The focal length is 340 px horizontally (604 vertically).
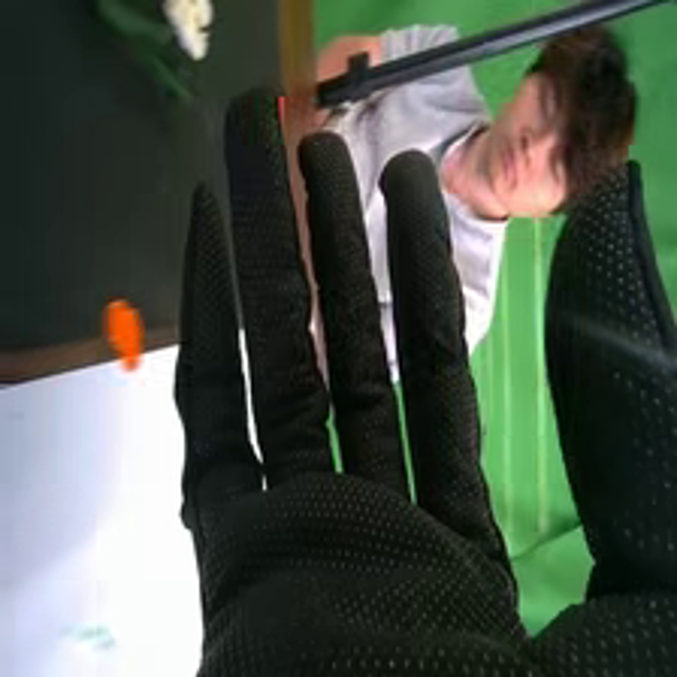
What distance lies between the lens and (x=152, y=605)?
17.5cm

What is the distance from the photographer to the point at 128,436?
164mm

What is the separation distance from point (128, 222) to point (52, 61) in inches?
1.80

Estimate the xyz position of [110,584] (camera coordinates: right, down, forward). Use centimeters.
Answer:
(-10.4, 6.3, 15.2)

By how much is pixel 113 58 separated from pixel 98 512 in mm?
122

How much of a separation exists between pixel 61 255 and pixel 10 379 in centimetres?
3.3

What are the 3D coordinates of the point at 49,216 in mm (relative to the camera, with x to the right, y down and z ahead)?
(-116, -27, 135)

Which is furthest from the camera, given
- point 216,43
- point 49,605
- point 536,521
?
point 536,521

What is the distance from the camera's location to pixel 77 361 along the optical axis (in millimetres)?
142

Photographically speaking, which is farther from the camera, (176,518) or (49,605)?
(176,518)

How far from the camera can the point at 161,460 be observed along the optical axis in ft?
0.600

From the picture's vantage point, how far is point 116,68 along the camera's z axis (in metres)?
0.167

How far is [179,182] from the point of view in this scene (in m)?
0.207

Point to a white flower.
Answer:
(188, 22)

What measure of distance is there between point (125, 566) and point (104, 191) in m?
0.100

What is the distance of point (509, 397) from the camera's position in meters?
1.226

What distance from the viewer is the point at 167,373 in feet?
0.624

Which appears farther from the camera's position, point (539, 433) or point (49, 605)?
point (539, 433)
